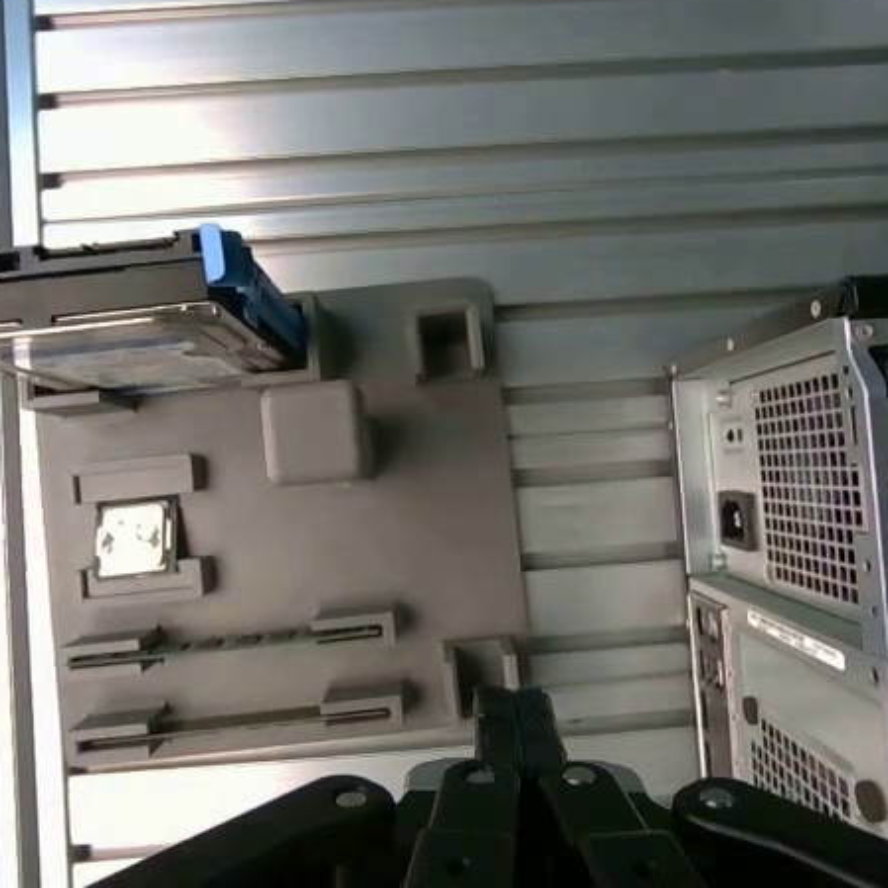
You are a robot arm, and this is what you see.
Where would the disk be in the camera's coordinate system (x right, y down, z forward)? Give x, y, z in inches.
Answer: (-3.8, -1.2, 8.9)
Relative to the camera, what is the 3D location of the small chip? Give three values in inches along the axes x right, y down, z forward.
Answer: (-5.7, 2.0, 13.8)
